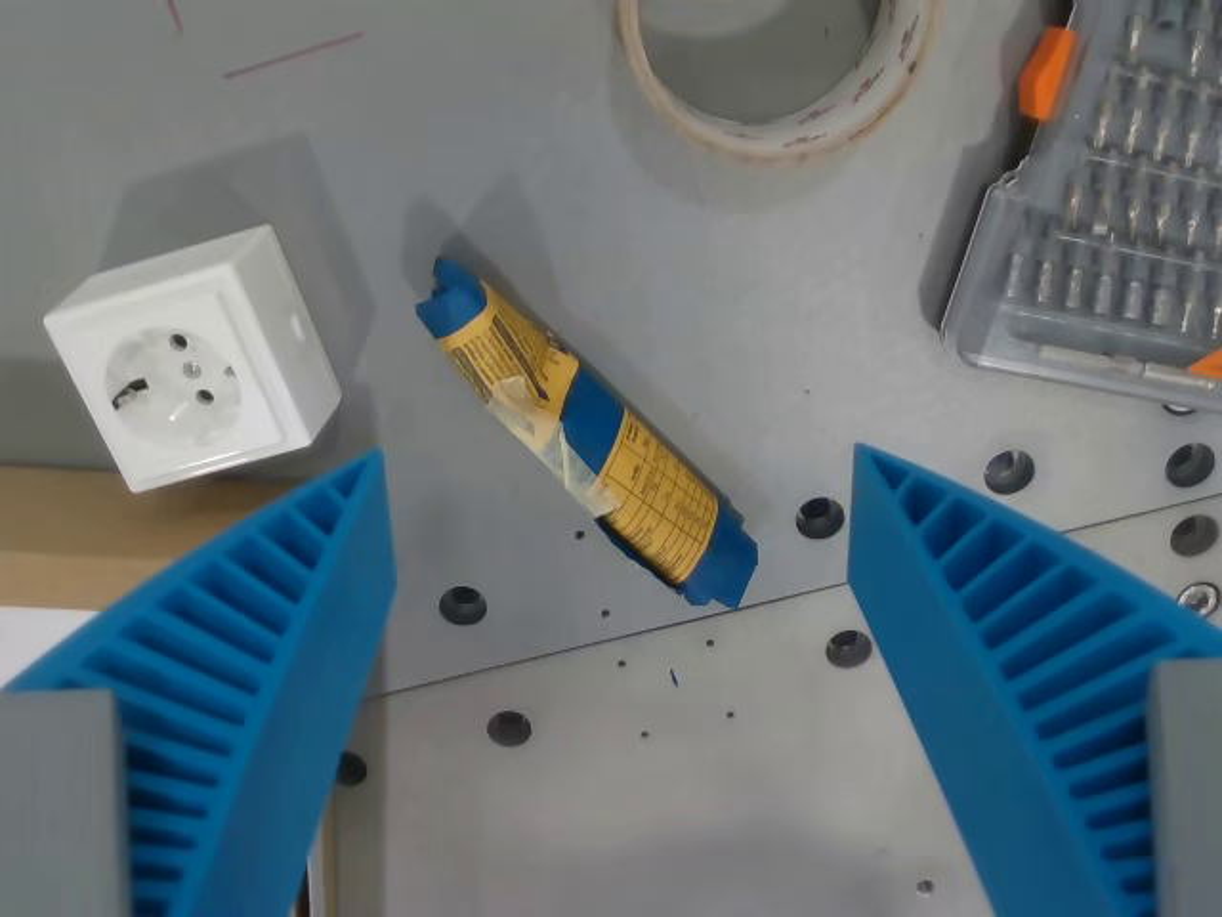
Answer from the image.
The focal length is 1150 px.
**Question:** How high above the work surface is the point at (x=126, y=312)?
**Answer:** approximately 0.045 m

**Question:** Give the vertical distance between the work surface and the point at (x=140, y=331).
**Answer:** approximately 0.044 m

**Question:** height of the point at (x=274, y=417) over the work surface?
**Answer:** approximately 0.048 m

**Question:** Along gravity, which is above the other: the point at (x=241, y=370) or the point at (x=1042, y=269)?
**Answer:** the point at (x=241, y=370)

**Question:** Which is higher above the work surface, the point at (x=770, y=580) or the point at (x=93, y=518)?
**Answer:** the point at (x=93, y=518)

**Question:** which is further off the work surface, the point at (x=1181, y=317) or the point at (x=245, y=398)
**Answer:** the point at (x=245, y=398)

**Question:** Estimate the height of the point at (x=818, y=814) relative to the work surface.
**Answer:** approximately 0.000 m

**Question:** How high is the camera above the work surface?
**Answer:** approximately 0.378 m

